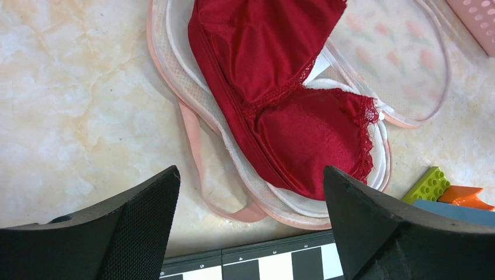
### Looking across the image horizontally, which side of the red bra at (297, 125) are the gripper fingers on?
left

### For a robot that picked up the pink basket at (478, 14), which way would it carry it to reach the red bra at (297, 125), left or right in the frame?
left

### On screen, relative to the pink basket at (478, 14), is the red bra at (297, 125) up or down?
down

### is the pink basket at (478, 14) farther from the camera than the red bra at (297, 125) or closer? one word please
farther

